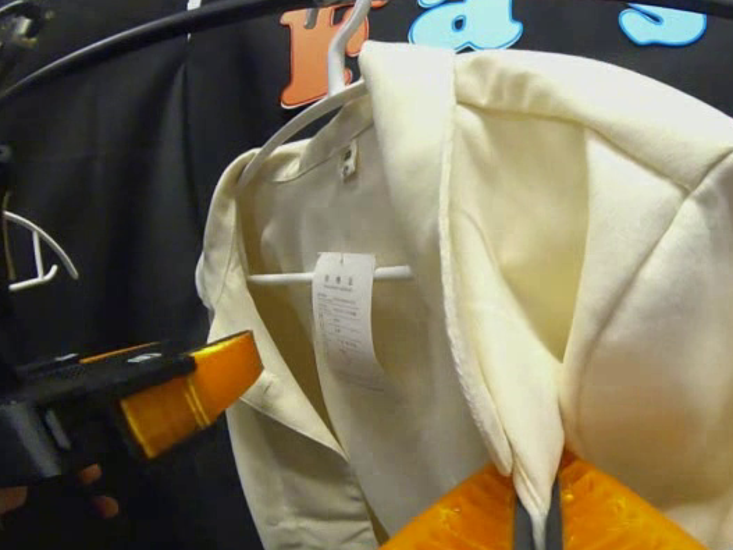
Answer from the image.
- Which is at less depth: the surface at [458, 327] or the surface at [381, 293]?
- The surface at [458, 327]
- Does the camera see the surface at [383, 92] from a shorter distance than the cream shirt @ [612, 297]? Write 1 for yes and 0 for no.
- 0
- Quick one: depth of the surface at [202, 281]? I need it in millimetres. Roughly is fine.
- 344 mm
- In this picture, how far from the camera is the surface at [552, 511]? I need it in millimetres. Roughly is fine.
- 93 mm
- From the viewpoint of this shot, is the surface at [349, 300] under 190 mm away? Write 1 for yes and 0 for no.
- 0
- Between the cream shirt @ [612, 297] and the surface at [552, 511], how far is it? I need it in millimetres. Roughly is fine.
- 73 mm
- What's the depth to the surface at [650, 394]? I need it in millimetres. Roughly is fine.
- 117 mm
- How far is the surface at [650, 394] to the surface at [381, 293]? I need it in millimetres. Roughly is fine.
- 147 mm
